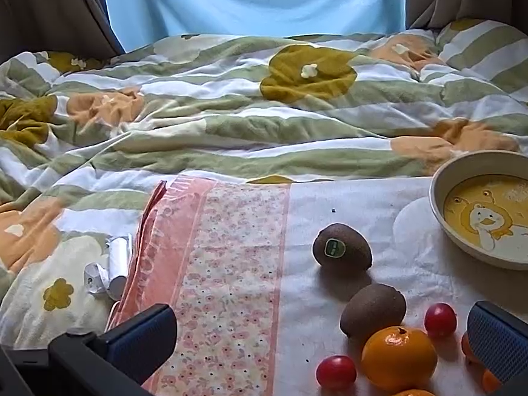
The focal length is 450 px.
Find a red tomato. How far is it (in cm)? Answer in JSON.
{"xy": [336, 373], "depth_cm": 35.7}
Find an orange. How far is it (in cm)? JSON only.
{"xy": [397, 354], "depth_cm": 34.3}
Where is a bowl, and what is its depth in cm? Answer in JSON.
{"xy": [481, 162], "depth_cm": 56.3}
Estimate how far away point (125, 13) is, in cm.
157.0
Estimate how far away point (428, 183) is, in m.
0.578
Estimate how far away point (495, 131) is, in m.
0.944
